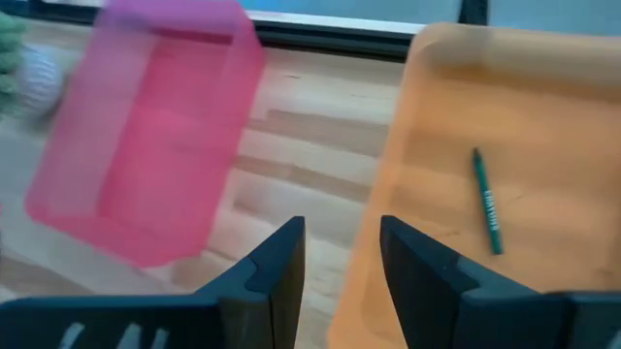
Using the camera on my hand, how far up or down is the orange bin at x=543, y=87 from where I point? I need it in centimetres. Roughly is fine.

3 cm up

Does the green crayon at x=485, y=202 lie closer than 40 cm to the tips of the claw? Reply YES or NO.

YES

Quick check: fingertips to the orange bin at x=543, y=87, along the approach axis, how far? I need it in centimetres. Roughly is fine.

18 cm

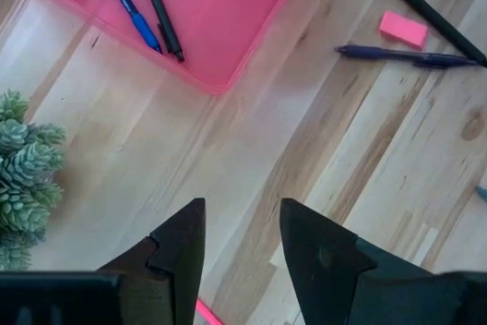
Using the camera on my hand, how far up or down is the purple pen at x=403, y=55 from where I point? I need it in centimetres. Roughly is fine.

5 cm up

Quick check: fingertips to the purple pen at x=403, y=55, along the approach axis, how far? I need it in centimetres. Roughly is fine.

22 cm

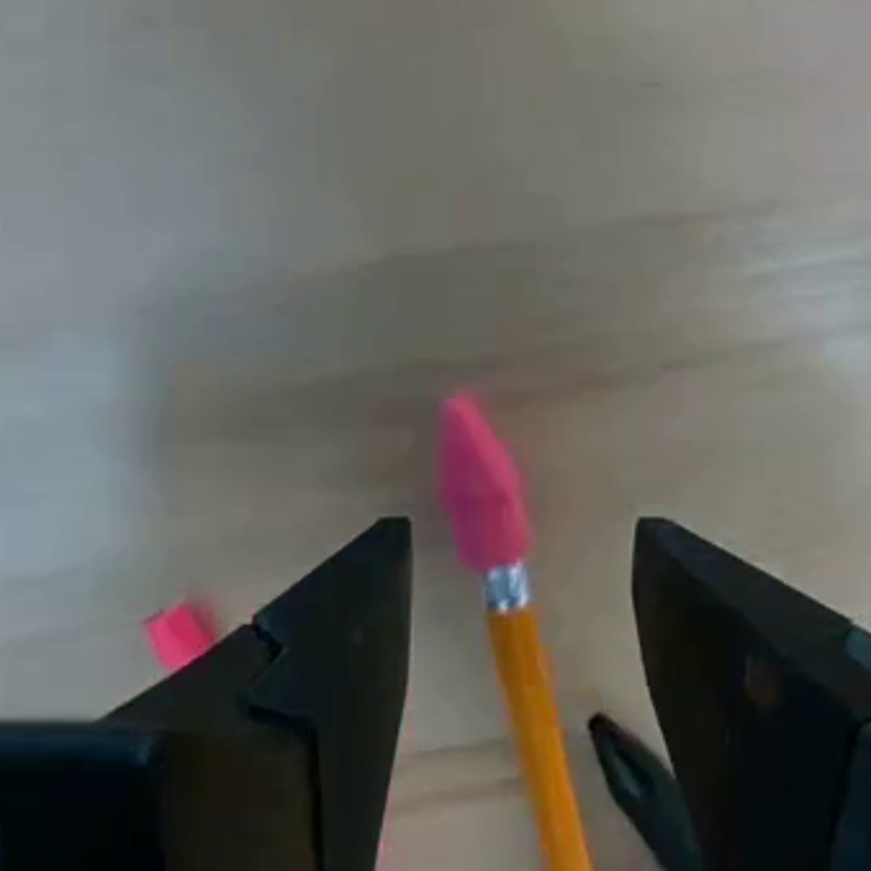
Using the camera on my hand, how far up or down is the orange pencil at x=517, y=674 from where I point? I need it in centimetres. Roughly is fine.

3 cm down

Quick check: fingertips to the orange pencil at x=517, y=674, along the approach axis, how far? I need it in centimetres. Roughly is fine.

1 cm

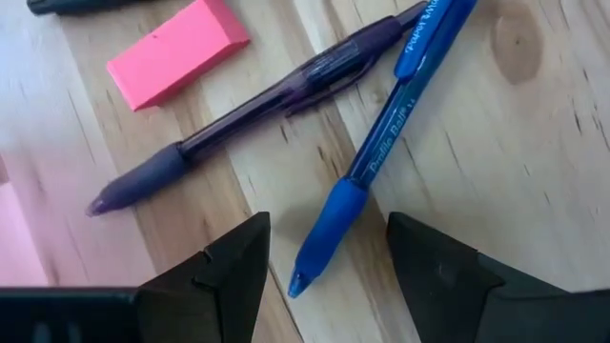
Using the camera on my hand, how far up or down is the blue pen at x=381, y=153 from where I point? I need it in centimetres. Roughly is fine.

3 cm up

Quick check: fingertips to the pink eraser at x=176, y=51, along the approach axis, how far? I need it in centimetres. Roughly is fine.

2 cm

